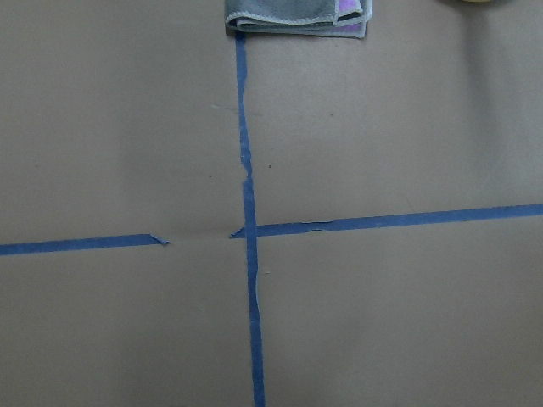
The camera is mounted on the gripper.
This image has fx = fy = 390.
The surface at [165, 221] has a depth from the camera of 0.353m.
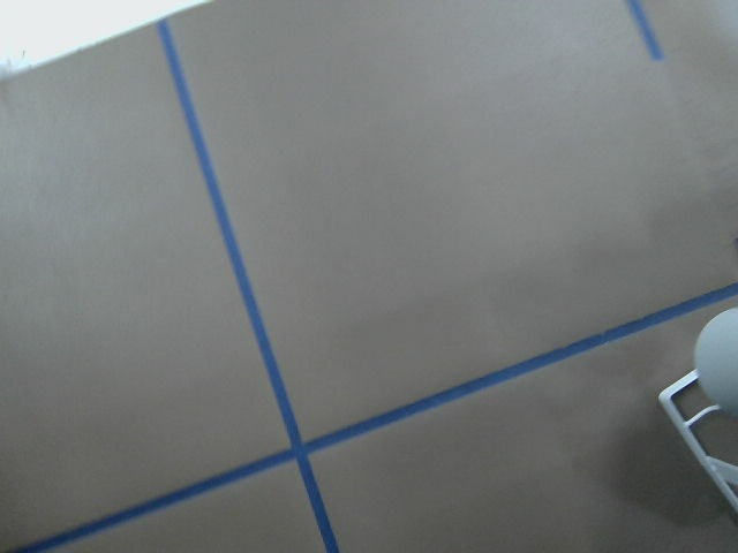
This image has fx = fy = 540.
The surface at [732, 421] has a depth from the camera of 0.434m.
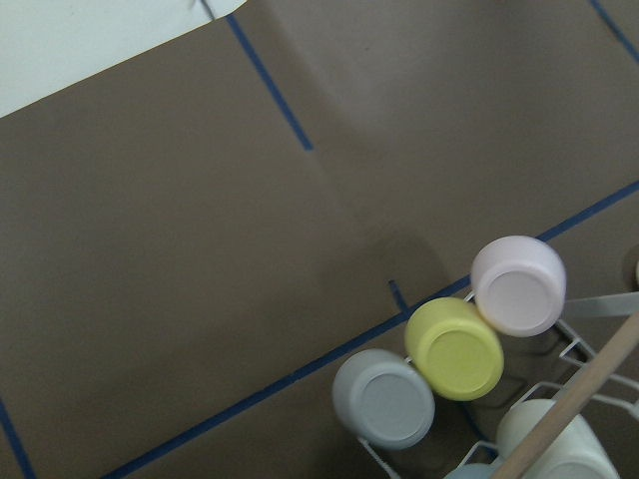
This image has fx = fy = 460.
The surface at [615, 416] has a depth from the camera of 0.475m.
